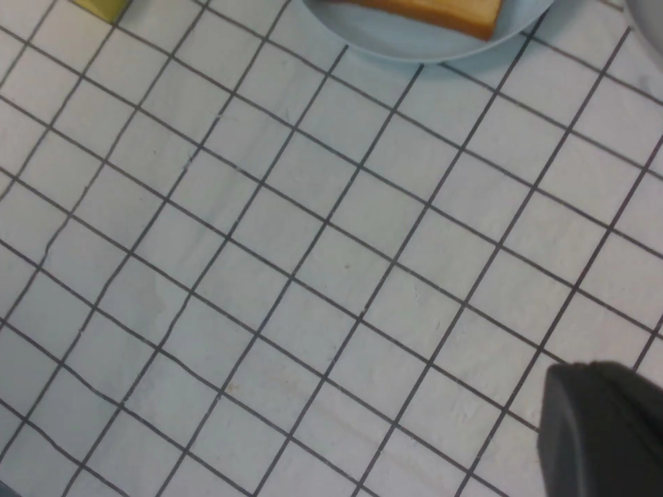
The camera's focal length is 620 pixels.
camera depth of the surface at (x=205, y=277) (centimetres): 38.9
closer to camera (the surface at (x=82, y=45) vs the surface at (x=349, y=344)): surface at (x=349, y=344)
est. distance the surface at (x=349, y=344) to the surface at (x=156, y=167) (centimetres): 16.9
the surface at (x=328, y=317) ↔ the surface at (x=82, y=45) distance (centimetres): 24.8
the surface at (x=155, y=155) camera range (centimetres): 40.7
depth at the surface at (x=504, y=370) (centimetres): 35.7
Euclidean the surface at (x=155, y=155)–the surface at (x=504, y=370) (centimetres): 25.4
